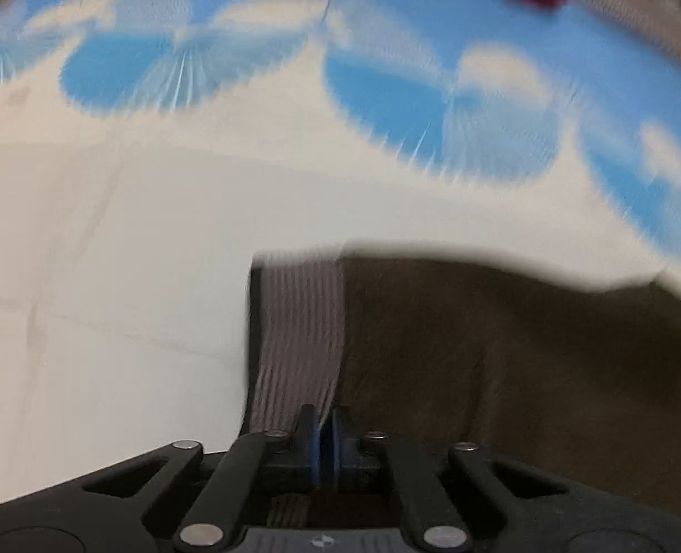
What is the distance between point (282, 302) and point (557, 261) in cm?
25.2

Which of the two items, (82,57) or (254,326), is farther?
(82,57)

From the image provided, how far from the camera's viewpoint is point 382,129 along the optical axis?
1.194 ft

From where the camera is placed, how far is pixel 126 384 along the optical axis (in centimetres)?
21.8

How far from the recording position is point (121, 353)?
0.23 metres

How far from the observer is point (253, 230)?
0.937ft

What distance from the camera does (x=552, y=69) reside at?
0.54 metres

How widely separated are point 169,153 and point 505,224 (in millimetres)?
286

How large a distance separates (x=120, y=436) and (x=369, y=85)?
0.38m

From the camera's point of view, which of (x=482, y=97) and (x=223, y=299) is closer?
(x=223, y=299)

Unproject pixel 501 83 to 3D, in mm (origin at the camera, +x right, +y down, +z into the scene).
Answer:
(205, -251, 465)

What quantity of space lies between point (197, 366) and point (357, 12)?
0.50 meters

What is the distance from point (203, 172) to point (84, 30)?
13.50 inches

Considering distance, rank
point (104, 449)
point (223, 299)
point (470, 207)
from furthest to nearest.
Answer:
point (470, 207) > point (223, 299) > point (104, 449)

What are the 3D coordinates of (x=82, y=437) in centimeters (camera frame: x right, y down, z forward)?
(-15.2, 9.1, 19.7)

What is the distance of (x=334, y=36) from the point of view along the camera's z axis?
43.8cm

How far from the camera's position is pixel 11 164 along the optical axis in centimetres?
27.9

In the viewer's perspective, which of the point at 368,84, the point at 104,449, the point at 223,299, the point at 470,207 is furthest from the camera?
the point at 368,84

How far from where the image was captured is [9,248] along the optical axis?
243 millimetres

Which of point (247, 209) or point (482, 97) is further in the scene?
point (482, 97)

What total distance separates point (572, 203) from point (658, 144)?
0.37 meters

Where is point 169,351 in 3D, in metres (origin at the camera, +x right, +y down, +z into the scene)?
(-0.103, 0.044, 0.233)

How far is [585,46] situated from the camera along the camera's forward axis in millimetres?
661
